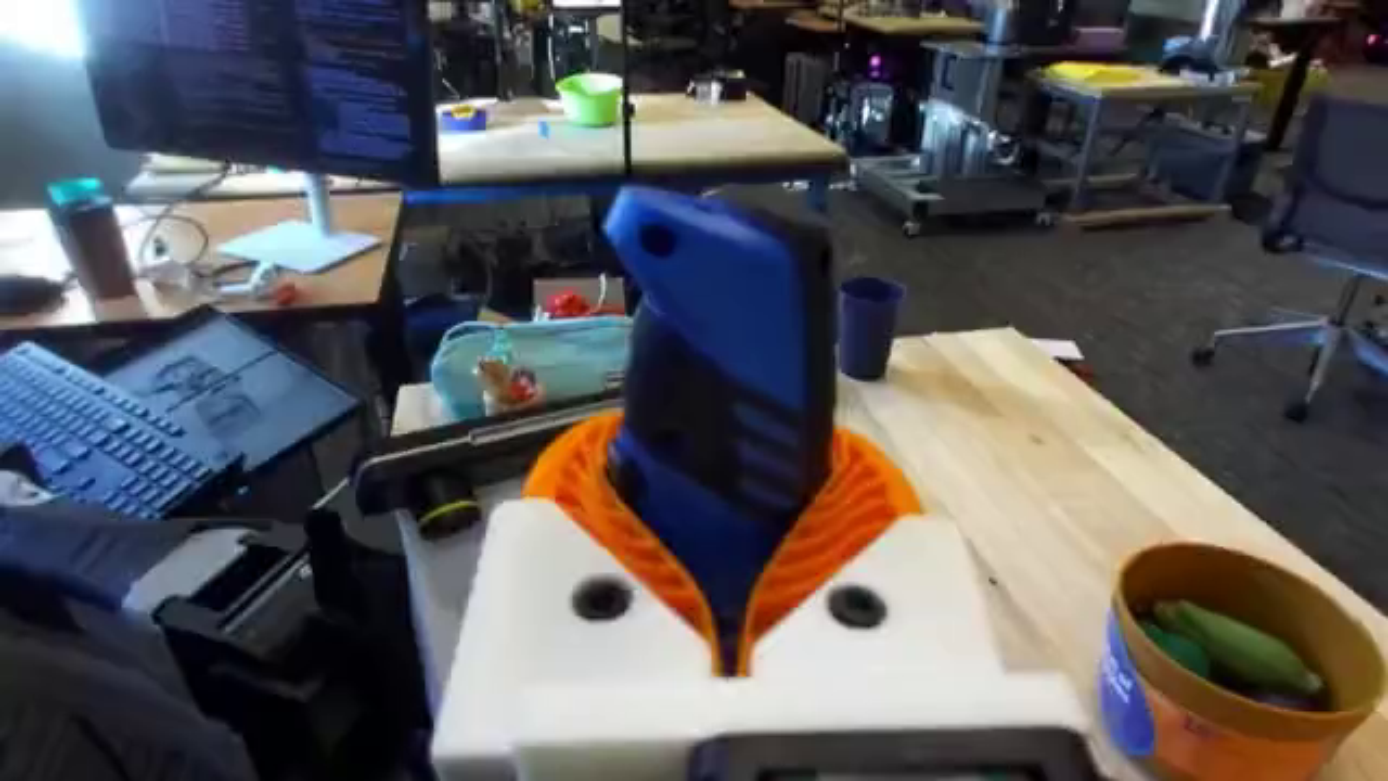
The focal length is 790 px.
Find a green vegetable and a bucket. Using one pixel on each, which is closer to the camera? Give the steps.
Green vegetable: at (1241, 647), depth ≈ 49.0 cm
Bucket: at (590, 90), depth ≈ 257.1 cm
Comparison: 49.0 < 257.1
Closer: green vegetable
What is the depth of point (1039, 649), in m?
0.59
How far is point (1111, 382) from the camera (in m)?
2.82
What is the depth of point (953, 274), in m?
3.65
